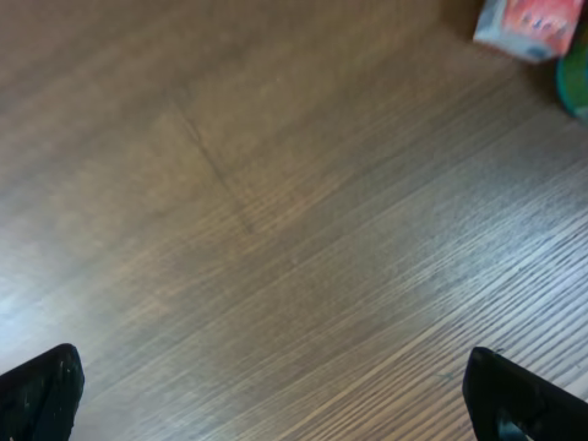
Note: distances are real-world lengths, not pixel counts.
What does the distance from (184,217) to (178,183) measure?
22mm

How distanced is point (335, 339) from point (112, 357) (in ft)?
0.481

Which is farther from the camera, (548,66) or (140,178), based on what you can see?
(548,66)

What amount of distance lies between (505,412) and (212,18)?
0.792 ft

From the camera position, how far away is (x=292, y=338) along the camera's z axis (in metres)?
0.267

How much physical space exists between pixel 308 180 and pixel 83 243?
145 millimetres

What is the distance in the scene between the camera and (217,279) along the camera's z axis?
0.254 m

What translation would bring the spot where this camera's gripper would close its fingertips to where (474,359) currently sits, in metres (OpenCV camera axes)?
(0.047, -0.002, -0.001)

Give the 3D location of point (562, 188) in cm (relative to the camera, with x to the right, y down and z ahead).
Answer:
(19.0, -2.3, 28.9)

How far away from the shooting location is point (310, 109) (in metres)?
0.253

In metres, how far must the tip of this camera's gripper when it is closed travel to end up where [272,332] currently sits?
0.175

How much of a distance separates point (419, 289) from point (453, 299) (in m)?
0.027

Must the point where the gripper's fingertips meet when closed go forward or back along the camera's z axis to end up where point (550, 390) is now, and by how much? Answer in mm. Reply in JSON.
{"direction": "back", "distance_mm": 23}

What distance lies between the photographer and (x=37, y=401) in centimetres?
7.6

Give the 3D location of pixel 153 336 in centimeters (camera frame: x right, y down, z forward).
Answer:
(-9.1, 7.5, 25.1)

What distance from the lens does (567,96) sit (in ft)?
0.887

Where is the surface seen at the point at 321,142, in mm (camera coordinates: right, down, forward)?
(17, -50, 256)

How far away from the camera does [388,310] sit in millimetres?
277

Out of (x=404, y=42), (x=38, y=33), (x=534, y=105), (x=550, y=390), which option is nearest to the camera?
(x=550, y=390)

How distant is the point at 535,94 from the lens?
27.8 centimetres

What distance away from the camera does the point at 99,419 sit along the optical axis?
251 mm

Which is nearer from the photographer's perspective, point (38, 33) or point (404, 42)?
point (38, 33)

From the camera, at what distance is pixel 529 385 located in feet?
0.244

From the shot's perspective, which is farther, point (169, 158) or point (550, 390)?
point (169, 158)

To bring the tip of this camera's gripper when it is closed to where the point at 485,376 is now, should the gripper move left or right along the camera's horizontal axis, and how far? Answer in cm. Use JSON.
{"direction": "right", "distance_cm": 4.7}

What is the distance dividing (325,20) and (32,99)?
0.183 m

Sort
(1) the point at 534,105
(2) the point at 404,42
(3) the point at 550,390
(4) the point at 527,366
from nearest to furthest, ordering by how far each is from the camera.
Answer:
1. (3) the point at 550,390
2. (2) the point at 404,42
3. (1) the point at 534,105
4. (4) the point at 527,366
